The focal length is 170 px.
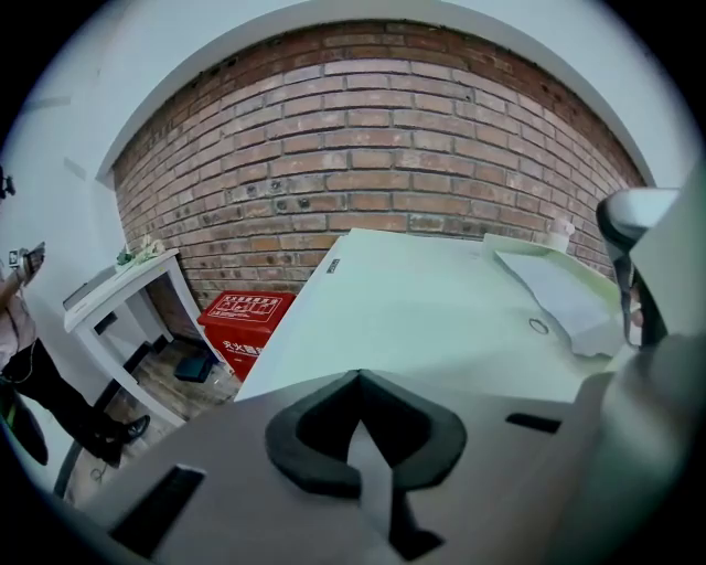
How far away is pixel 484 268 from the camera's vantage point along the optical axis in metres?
0.26

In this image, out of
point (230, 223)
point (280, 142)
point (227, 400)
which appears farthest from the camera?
point (227, 400)

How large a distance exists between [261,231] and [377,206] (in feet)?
1.26

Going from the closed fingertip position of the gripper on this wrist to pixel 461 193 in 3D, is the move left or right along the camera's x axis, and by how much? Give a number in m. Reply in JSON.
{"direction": "right", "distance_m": 0.296}

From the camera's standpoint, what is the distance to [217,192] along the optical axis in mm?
437

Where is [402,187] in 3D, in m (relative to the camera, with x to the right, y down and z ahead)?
(0.126, -0.269, 0.413)

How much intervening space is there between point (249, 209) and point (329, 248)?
0.30m

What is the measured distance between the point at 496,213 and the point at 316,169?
564 millimetres

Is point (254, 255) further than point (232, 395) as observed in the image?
No

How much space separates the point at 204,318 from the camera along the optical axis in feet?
1.53

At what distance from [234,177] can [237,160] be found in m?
0.06

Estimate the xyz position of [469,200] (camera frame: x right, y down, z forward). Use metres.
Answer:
(0.333, -0.249, 0.406)

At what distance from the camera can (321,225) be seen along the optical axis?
48.3cm

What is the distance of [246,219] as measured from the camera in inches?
18.98

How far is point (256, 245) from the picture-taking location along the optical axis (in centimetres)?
52.7

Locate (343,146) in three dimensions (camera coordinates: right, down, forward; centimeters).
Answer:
(-3.5, -37.0, 37.0)

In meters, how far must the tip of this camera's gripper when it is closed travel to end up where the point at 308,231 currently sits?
0.47

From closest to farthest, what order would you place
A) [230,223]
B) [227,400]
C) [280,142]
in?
[280,142]
[230,223]
[227,400]

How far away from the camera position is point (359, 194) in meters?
0.43

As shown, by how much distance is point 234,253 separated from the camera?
546 millimetres

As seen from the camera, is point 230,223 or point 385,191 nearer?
point 385,191

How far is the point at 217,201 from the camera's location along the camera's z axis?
17.81 inches

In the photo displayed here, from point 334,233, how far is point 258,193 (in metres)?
0.28

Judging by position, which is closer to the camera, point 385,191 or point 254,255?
point 385,191

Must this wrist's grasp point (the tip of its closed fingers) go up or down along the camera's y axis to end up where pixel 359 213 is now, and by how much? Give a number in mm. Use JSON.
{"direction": "up", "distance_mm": 259}

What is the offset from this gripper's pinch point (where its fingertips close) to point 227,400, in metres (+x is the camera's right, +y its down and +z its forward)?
(-0.665, 0.538, 0.511)

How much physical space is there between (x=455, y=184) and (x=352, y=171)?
11.50 inches
